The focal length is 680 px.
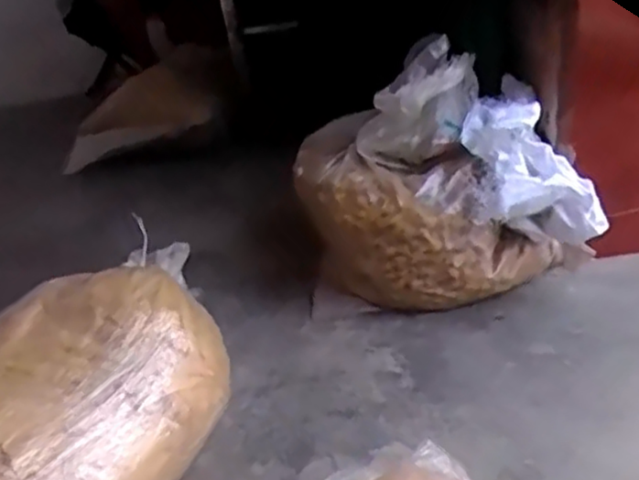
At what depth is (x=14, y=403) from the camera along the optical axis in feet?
2.84

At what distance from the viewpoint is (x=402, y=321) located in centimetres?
124.1

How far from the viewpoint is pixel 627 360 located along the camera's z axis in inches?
41.13

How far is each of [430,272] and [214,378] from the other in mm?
427

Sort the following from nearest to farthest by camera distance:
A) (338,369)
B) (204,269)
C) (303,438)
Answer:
(303,438) → (338,369) → (204,269)

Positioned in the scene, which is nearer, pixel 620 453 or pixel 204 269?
pixel 620 453

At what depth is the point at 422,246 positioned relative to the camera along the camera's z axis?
117.2 centimetres

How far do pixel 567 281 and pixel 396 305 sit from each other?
0.32 meters

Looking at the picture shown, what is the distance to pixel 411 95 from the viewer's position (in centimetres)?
115.3

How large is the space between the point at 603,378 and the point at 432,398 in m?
0.26

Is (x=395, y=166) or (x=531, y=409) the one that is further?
(x=395, y=166)

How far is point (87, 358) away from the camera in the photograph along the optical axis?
3.042 feet

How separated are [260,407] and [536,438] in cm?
42.1

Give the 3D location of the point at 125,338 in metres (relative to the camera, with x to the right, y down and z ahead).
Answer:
(-0.269, 0.137, 0.951)

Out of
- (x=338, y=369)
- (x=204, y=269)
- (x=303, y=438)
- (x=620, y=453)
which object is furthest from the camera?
(x=204, y=269)

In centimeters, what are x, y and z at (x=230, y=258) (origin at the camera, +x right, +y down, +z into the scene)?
(-19.2, 4.0, 146.9)

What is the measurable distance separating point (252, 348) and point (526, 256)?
1.758ft

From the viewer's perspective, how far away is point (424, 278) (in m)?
1.21

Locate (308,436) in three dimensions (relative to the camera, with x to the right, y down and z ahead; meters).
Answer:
(-0.016, 0.298, 1.038)

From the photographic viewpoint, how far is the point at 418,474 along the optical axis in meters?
0.79

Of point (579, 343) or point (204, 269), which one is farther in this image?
point (204, 269)

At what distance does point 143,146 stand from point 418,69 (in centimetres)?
105.4

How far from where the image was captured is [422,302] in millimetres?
1224
